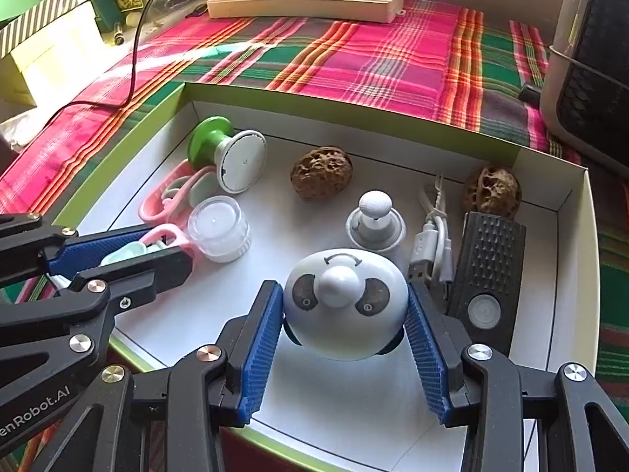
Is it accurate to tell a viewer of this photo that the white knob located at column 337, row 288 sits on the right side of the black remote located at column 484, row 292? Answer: no
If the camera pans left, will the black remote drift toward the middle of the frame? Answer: no
